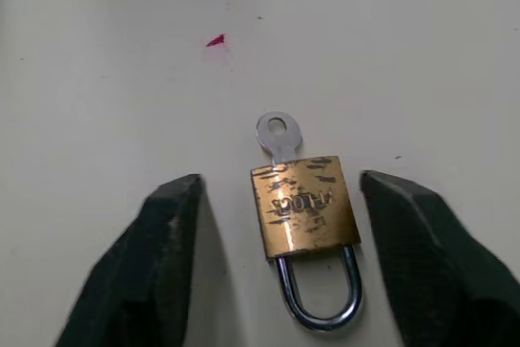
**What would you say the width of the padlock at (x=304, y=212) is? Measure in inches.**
It's about 0.9 in across.

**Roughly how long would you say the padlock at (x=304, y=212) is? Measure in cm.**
It comes to about 5.9 cm.

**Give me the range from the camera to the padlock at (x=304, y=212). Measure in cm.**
Around 9.3 cm.

